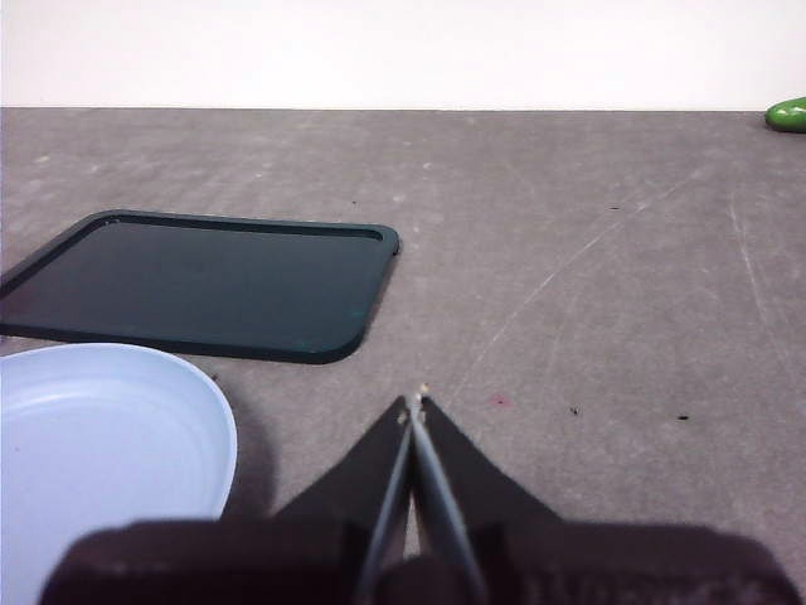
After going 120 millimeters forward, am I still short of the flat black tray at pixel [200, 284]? Yes.
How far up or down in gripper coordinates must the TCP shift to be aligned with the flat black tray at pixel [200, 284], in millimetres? 59 down
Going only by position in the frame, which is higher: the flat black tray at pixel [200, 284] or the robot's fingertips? The flat black tray at pixel [200, 284].
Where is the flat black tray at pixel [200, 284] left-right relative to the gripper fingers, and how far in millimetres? 147 left
